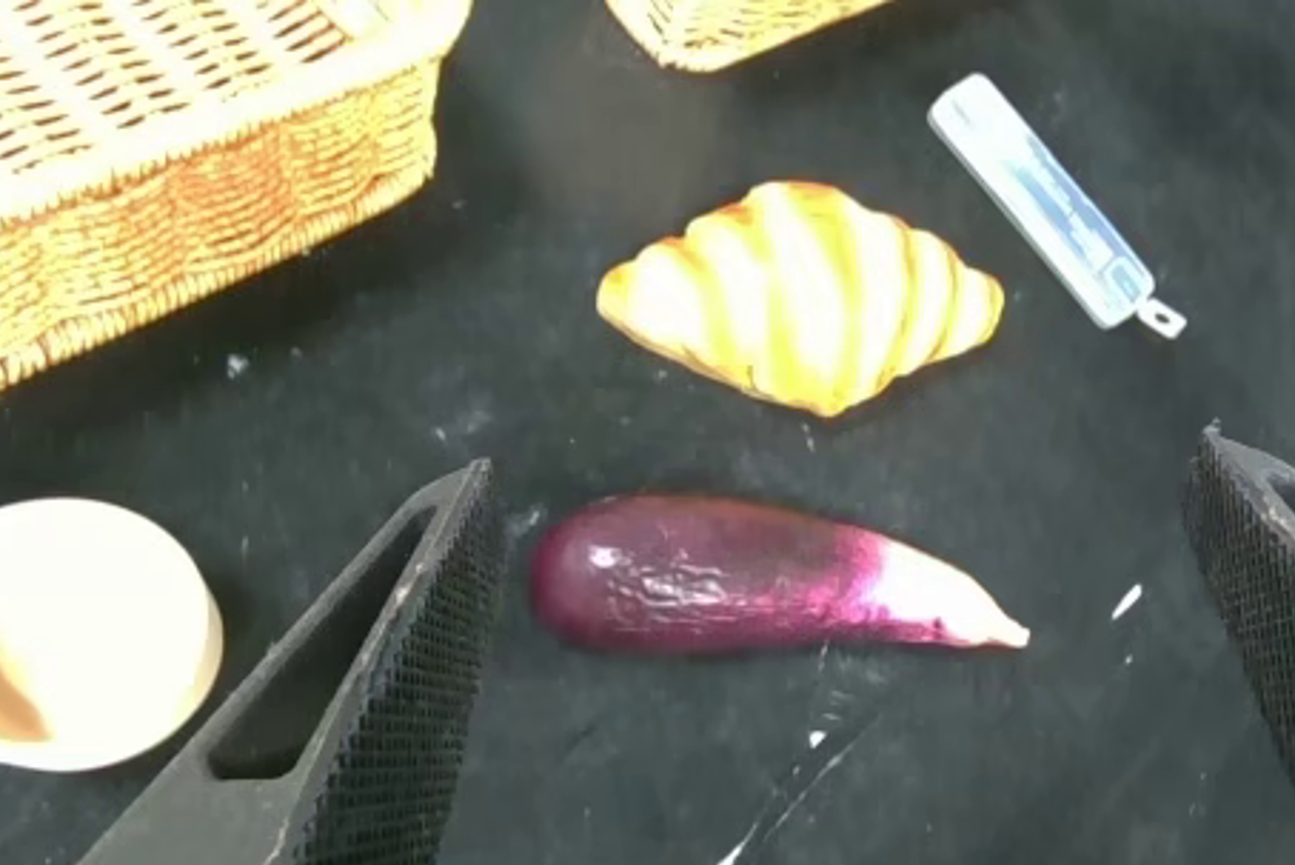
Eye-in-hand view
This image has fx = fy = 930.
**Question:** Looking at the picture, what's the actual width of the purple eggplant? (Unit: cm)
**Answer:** 4.0 cm.

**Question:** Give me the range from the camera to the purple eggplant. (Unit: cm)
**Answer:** 26.4 cm.

